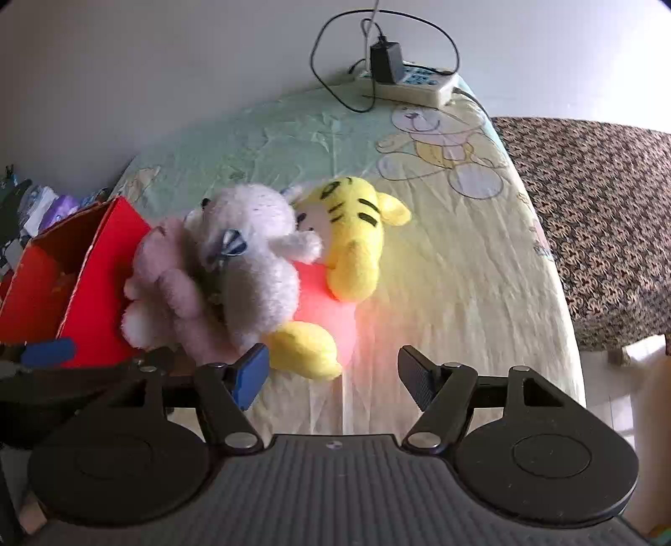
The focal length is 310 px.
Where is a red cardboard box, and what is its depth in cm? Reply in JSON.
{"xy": [99, 240], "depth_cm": 22.9}
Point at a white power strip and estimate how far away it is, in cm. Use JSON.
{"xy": [422, 87], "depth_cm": 38.5}
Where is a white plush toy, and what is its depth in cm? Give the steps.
Location: (248, 240)
Opposite edges: (217, 277), (319, 237)
Size in the image = √((319 - 217)² + (277 - 237)²) = 110 px
Physical size ≈ 6.7 cm
Depth = focal length · physical size / size in the image = 310 · 6.7 / 110 = 18.9 cm
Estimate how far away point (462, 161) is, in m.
0.331
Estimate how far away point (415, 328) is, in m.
0.244
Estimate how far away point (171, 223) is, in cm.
21.5
